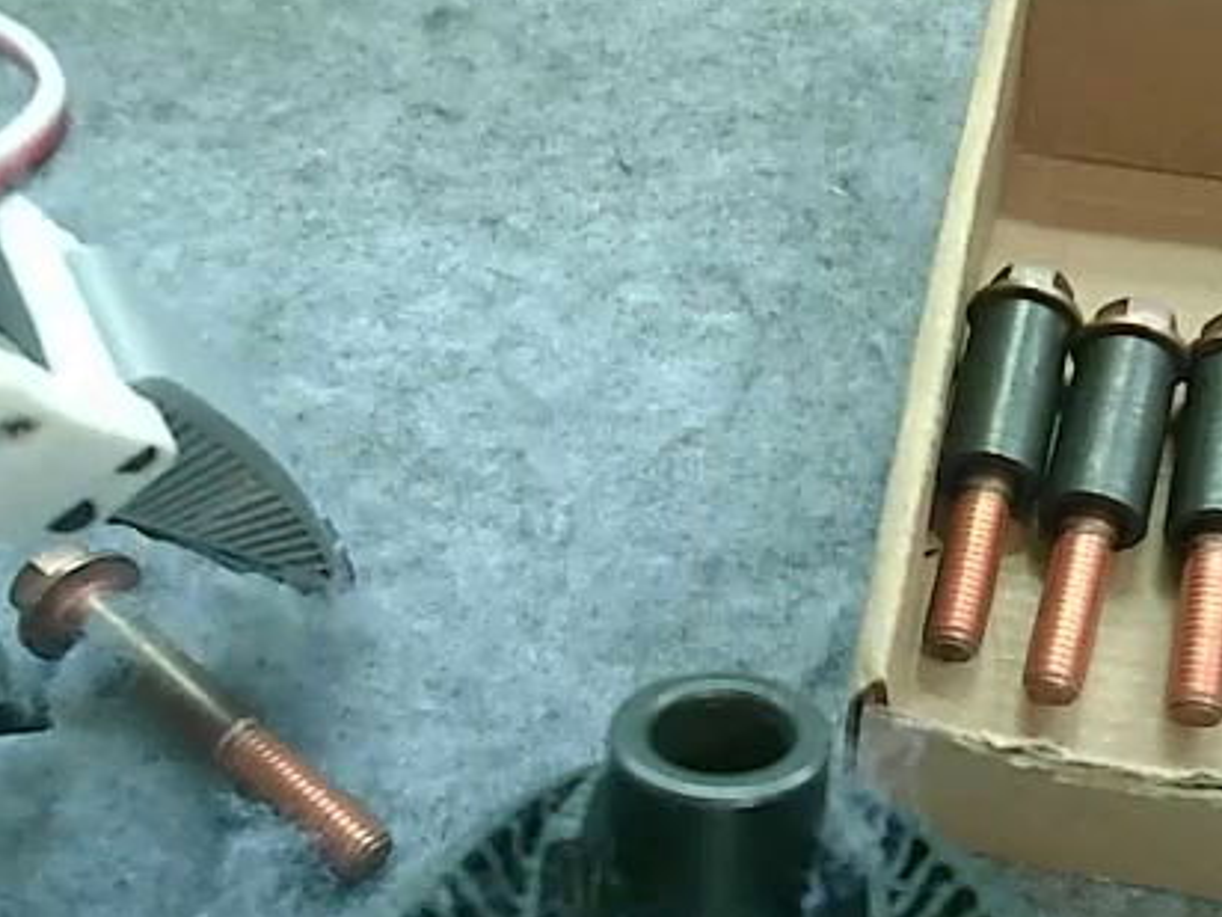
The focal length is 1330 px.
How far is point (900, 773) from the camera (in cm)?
17.8
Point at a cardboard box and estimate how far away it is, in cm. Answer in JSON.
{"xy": [1205, 135], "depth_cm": 26.5}
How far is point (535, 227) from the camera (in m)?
0.270
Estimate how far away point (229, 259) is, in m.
0.265
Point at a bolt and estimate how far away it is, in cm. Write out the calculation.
Position in the image: (63, 595)
Endpoints: (24, 565), (385, 825)
Size in pixels = sqrt((385 - 24)^2 + (825 - 565)^2) = 445 px
Actual size: about 7.2 cm
Distance from the camera = focal length * actual size / size in pixels = 1330 * 7.2 / 445 = 21.5 cm
